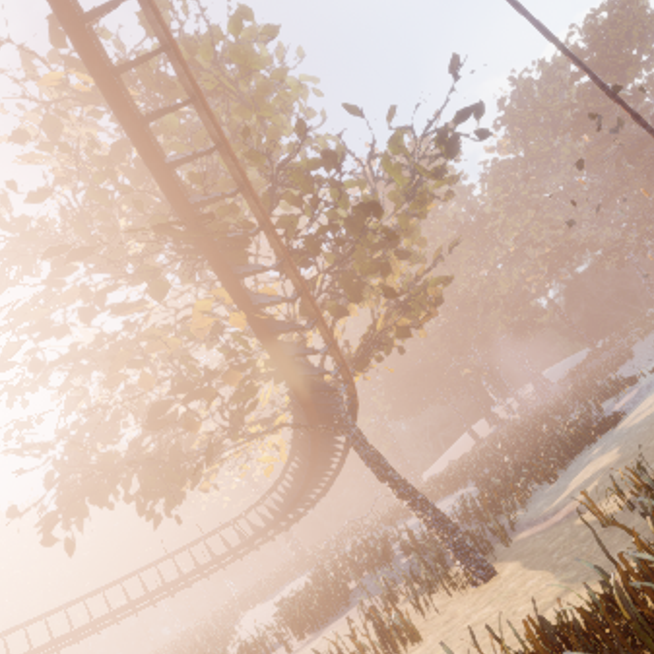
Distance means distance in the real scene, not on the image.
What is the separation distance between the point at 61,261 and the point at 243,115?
7.11m

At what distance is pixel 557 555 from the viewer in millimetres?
14852

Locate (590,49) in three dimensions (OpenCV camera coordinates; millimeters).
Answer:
(26072, -26868, 60307)

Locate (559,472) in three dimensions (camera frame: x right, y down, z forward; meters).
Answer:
(10.53, 6.59, 26.51)

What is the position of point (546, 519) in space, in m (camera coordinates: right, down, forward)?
(7.24, 6.34, 19.30)

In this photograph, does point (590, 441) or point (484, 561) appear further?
point (590, 441)

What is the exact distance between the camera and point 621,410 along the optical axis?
2737 centimetres

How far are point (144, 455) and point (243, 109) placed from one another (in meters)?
10.3

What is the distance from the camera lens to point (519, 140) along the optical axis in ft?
261

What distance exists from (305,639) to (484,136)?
60.7ft

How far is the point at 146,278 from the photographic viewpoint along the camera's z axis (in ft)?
47.8

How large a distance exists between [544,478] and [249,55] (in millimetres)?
21209

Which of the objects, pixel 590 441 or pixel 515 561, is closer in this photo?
pixel 515 561

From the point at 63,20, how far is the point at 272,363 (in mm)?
8274

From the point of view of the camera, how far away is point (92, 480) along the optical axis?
16.8m

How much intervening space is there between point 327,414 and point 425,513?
446cm

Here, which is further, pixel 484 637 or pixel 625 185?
pixel 625 185

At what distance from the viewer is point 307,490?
1124 inches

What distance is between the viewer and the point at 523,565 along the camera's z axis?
15940 mm

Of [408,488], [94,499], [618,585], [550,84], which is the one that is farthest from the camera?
[550,84]

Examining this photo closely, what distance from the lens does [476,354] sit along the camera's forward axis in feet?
204

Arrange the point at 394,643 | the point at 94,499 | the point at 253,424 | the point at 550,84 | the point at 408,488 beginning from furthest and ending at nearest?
the point at 550,84, the point at 253,424, the point at 408,488, the point at 94,499, the point at 394,643

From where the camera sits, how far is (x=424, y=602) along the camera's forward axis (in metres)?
18.2
